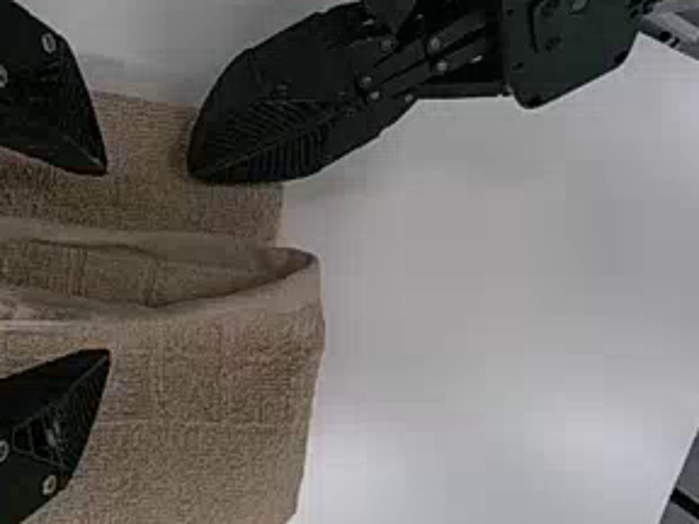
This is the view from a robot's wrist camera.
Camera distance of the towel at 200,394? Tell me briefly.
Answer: Approximately 22.1 cm.
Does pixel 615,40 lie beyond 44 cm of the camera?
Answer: no
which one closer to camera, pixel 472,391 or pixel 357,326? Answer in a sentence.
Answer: Pixel 357,326 sits closer.
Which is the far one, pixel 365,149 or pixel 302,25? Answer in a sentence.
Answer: That's pixel 365,149.
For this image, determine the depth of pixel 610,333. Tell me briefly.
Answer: 43.1 cm or so.
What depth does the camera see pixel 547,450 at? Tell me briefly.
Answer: 43.8 cm, roughly.
